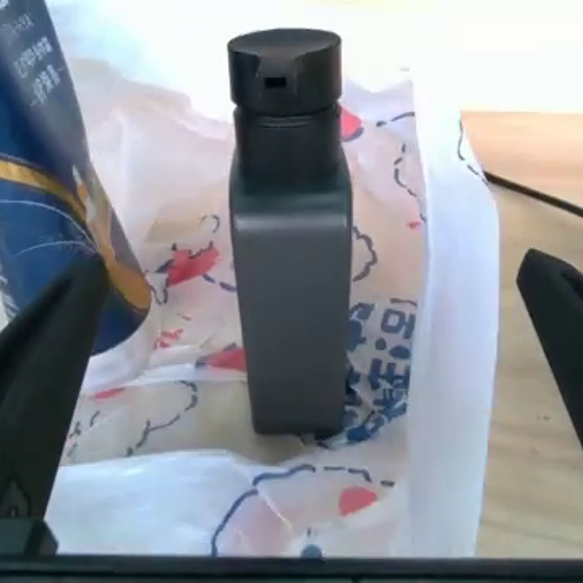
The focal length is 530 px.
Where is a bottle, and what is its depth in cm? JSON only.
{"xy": [289, 170], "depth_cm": 14.7}
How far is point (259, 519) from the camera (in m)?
0.18
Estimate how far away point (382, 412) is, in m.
0.21
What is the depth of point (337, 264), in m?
0.16
